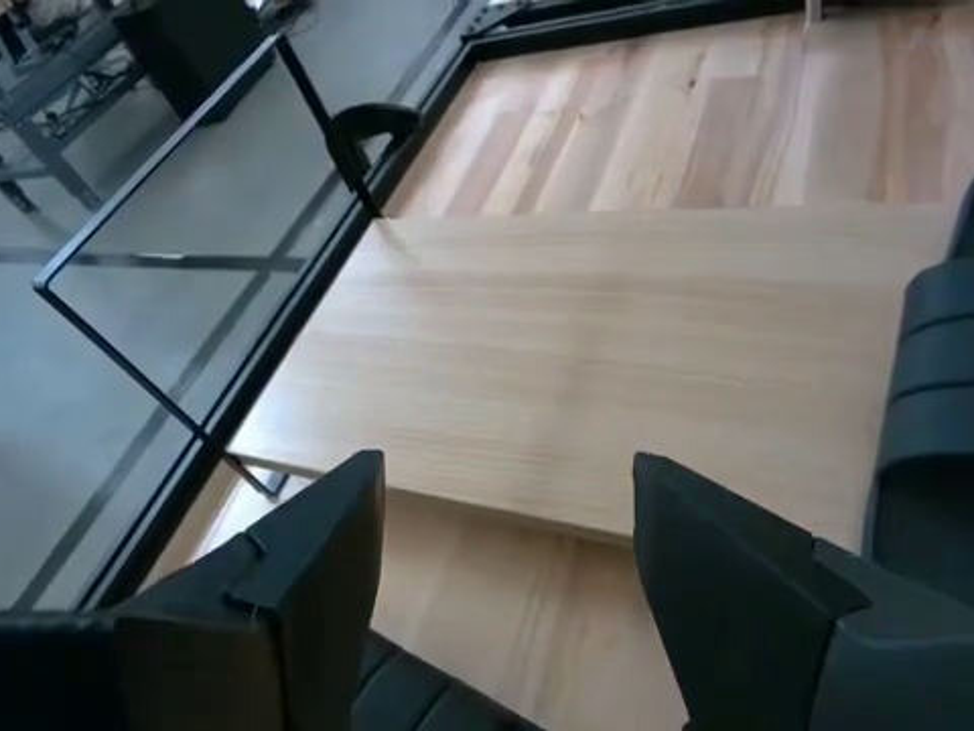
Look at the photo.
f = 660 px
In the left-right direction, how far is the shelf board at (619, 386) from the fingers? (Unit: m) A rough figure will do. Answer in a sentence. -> With respect to the gripper tips, the lateral displacement of the shelf board at (619, 386) is 0.06 m to the right.
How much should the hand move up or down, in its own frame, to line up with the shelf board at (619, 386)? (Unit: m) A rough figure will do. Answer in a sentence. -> The TCP, moving up or down in the gripper's own frame to center on the shelf board at (619, 386), needs to go 0.06 m down.
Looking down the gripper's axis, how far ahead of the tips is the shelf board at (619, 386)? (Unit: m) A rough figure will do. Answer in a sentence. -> In the pointing direction, the distance still to close between the jaws and the shelf board at (619, 386) is 0.19 m.
